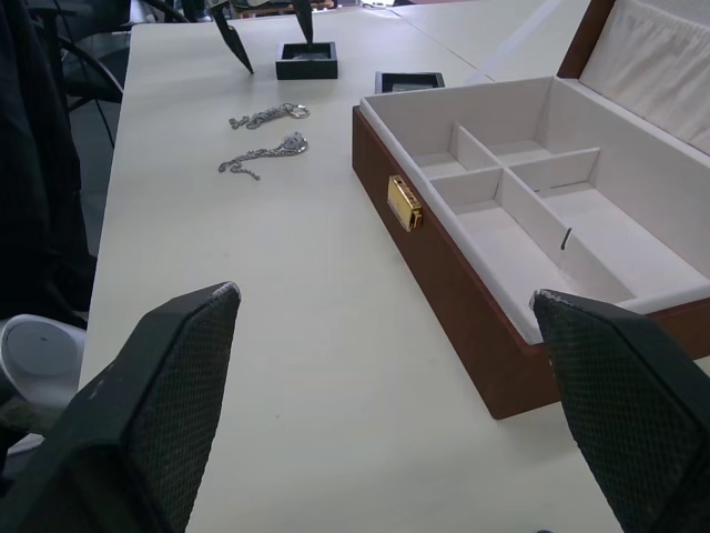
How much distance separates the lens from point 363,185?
32.3 cm

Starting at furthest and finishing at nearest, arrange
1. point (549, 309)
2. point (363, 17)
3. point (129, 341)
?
point (363, 17) → point (549, 309) → point (129, 341)

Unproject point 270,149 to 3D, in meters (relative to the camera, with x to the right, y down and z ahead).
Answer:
(-0.072, -0.097, 0.362)

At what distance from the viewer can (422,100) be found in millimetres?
313

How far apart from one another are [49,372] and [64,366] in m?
0.01

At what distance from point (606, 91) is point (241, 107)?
0.32 m

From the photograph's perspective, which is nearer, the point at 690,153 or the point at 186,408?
the point at 186,408

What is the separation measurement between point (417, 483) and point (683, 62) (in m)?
0.31

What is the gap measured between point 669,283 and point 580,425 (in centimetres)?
20.5

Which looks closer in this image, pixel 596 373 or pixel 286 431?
pixel 596 373

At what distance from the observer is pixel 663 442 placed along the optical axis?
0.205 ft

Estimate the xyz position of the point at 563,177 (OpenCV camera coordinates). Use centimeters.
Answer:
(14.8, -6.3, 30.6)

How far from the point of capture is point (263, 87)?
46.3 centimetres

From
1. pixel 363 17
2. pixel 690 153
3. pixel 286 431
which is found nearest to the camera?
pixel 286 431

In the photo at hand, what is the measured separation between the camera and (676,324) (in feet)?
0.57

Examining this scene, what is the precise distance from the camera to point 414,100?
312 mm

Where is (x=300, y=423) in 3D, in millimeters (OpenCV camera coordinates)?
(-24, 69, 188)

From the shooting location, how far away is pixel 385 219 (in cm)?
28.7

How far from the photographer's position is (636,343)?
7.0 cm

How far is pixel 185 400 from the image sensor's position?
0.07 meters

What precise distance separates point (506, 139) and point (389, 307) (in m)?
0.19

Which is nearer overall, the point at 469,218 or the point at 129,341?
the point at 129,341

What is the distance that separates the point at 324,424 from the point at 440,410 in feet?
0.17
